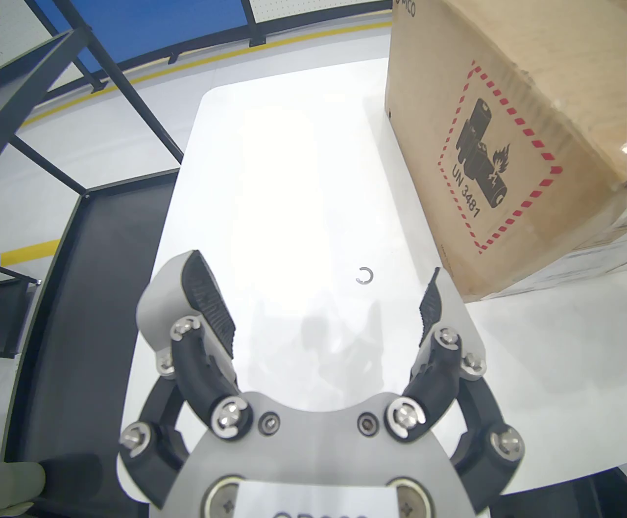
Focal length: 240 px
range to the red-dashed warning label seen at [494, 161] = 13.3 centimeters
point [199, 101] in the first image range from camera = 155.4 centimeters
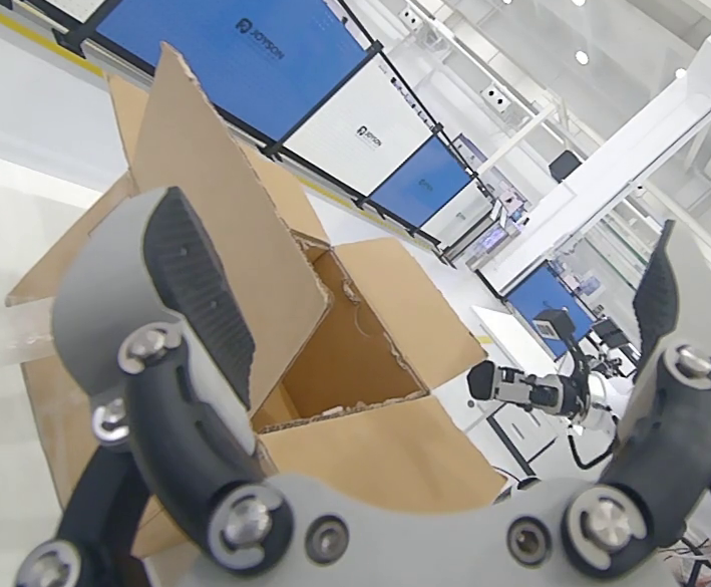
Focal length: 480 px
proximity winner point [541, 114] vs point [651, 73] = point [651, 73]
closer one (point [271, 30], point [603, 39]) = point [271, 30]
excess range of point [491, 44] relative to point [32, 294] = 624.3 centimeters
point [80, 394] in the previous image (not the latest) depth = 43.2 centimeters
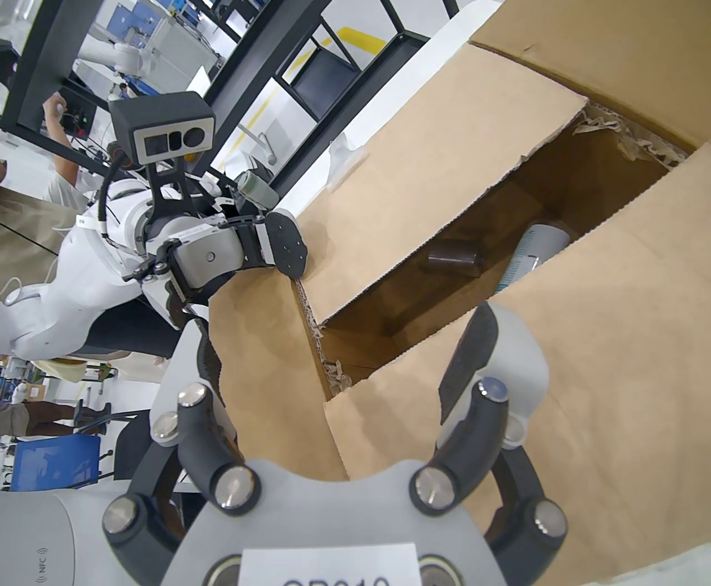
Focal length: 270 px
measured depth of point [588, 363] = 11.0 centimeters
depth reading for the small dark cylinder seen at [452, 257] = 28.8 centimeters
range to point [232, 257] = 24.7 centimeters
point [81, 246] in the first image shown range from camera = 59.6 centimeters
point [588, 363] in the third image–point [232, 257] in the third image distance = 25.7 centimeters
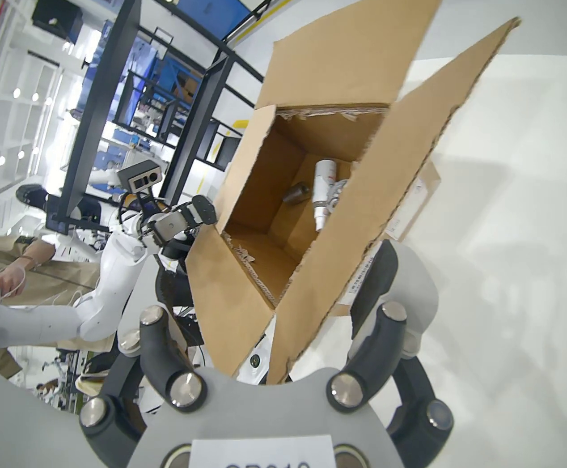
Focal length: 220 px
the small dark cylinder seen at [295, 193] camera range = 45.6 centimeters
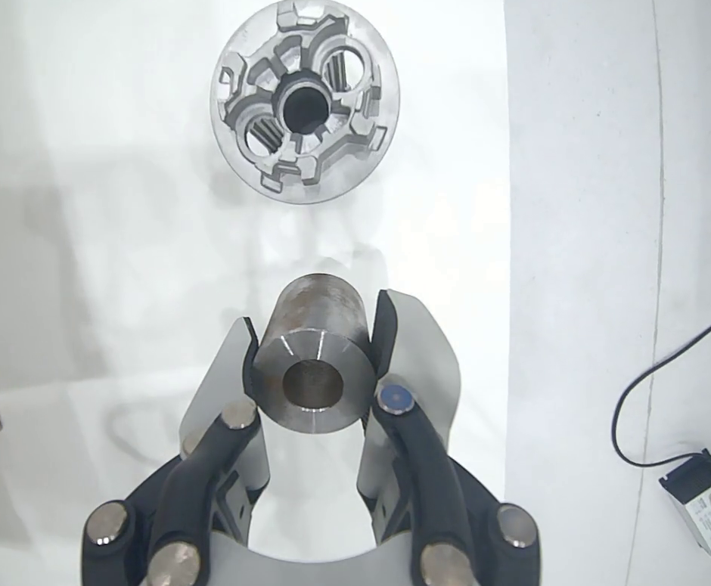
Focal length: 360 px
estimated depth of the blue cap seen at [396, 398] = 8.4 centimeters
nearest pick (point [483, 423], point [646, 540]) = point [483, 423]
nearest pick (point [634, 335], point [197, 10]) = point [197, 10]
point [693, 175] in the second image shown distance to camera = 598.8 centimeters
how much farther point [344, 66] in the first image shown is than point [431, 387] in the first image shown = 34.0 centimeters
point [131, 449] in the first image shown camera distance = 6.2 centimeters
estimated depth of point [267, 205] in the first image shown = 29.6 centimeters
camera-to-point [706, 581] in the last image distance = 90.4 centimeters
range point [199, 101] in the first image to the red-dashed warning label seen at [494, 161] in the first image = 198.9 centimeters
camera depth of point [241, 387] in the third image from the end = 23.7 centimeters
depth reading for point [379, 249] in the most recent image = 17.7 centimeters
